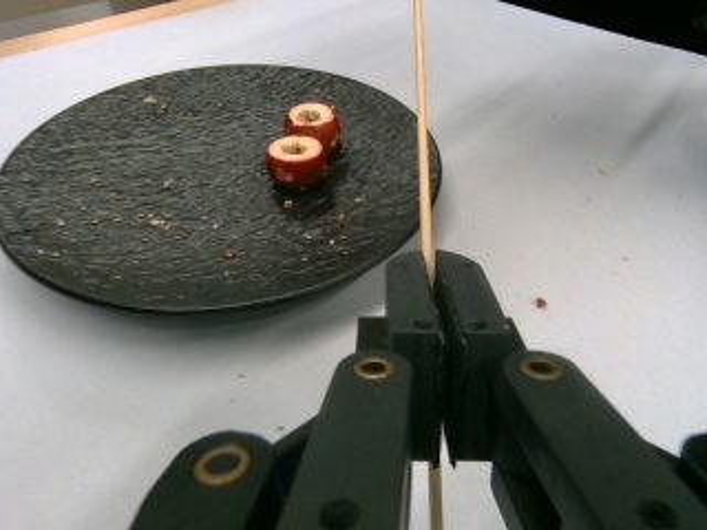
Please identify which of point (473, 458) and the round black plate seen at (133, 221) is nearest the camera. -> point (473, 458)
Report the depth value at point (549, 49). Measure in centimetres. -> 41.0cm
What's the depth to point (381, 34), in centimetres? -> 42.6cm
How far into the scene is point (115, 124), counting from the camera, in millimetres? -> 271mm
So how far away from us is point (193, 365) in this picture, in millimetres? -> 183mm
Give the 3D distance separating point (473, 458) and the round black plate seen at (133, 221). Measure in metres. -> 0.193m
